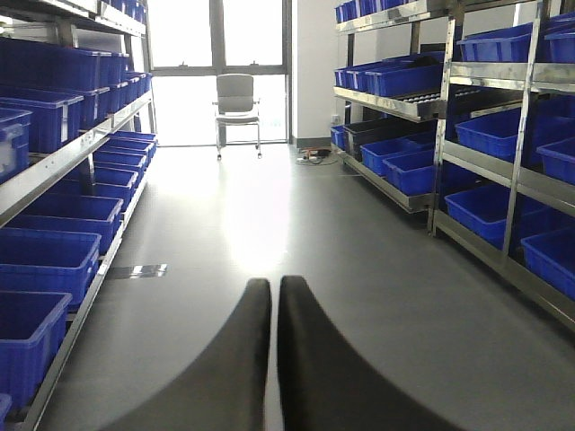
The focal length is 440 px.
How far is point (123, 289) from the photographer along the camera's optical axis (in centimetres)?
207.6

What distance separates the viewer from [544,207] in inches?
74.52

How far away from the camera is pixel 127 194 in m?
2.451

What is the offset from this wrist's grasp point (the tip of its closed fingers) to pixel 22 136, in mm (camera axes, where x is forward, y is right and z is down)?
(987, -633, -179)

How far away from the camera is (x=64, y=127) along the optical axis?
1.431 meters

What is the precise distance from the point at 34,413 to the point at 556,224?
198.8 cm

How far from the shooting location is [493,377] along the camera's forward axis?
1.435m

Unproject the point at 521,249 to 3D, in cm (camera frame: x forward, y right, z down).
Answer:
(191.8, 104.6, 22.4)

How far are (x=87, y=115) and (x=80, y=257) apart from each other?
567 millimetres

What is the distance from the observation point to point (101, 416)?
1.324 m

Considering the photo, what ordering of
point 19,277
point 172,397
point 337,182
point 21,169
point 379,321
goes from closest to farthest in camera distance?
point 172,397
point 21,169
point 19,277
point 379,321
point 337,182

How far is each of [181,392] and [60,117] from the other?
4.868 ft

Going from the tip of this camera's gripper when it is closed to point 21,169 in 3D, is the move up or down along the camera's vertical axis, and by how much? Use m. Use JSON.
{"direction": "up", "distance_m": 0.099}

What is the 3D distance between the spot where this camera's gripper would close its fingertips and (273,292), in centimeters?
1.8

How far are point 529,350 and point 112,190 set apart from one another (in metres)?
2.060

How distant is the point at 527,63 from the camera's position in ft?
5.701

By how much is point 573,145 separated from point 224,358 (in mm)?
1950

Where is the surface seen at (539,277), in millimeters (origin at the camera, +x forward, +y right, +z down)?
(1744, 1021, 312)

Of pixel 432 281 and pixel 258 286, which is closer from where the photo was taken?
pixel 258 286

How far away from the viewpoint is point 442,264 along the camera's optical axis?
2238mm

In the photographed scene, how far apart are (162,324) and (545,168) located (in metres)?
1.590

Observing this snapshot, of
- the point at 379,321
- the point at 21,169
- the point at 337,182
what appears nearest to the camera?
the point at 21,169

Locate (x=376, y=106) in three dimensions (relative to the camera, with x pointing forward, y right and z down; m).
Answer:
(3.093, 0.692, -0.631)

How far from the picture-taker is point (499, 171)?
6.439 feet

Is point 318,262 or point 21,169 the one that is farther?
point 318,262

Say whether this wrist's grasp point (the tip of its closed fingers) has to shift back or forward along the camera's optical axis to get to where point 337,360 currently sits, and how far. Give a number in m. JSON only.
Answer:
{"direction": "back", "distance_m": 0.043}

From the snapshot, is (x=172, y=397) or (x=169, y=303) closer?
(x=172, y=397)
